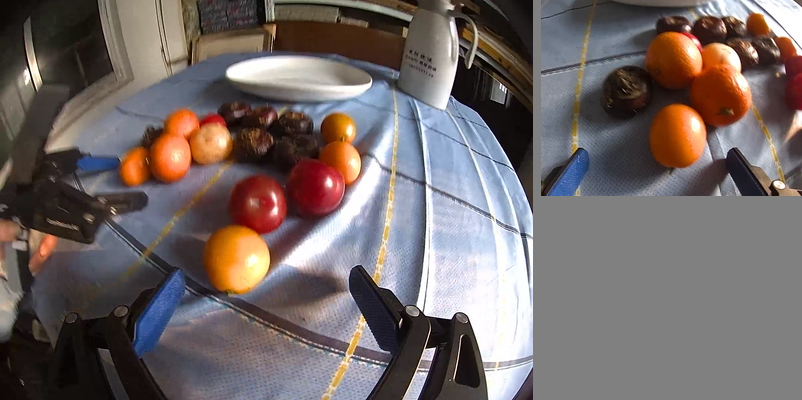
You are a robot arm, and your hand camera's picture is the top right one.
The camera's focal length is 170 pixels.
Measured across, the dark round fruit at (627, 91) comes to 38 millimeters.
